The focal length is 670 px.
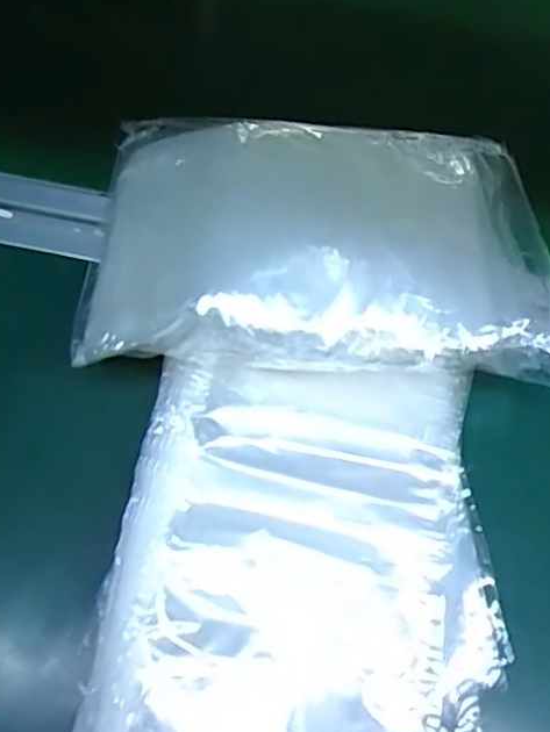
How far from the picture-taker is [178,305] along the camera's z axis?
26.5cm

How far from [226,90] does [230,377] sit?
57.1 cm

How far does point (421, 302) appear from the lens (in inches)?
10.71

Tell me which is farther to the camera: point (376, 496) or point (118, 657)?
point (376, 496)

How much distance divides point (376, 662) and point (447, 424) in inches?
3.88

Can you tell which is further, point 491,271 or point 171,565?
point 491,271

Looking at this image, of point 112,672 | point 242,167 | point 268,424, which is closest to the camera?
point 112,672

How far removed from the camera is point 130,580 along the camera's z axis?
0.233 m

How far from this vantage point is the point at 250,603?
0.239 metres

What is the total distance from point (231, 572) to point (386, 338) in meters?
0.109

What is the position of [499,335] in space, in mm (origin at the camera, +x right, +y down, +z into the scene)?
(90, -12, 270)

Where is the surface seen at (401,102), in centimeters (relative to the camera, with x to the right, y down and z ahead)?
(9.5, -19.7, 50.1)

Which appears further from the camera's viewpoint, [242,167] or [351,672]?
[242,167]

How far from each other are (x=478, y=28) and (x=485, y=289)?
0.273m

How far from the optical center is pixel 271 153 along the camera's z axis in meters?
0.303

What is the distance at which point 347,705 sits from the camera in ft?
0.735

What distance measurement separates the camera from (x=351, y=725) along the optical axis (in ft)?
0.728

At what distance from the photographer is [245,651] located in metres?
0.233

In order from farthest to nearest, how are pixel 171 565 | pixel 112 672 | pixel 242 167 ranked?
1. pixel 242 167
2. pixel 171 565
3. pixel 112 672

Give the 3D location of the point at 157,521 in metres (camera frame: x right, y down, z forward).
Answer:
(-0.044, 0.058, 0.249)

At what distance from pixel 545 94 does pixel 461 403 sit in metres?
0.308

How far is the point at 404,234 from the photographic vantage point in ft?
0.951

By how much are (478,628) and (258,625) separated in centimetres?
8.2
